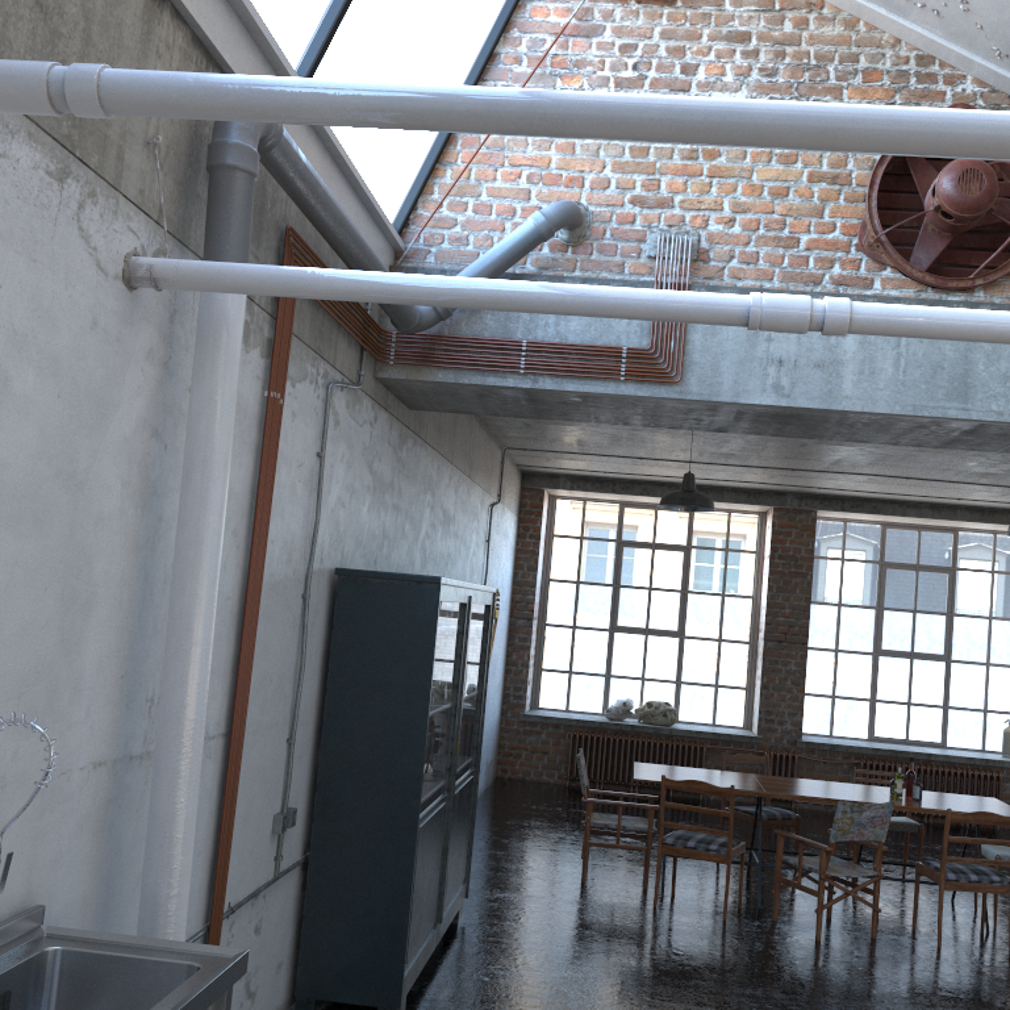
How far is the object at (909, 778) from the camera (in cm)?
961.8
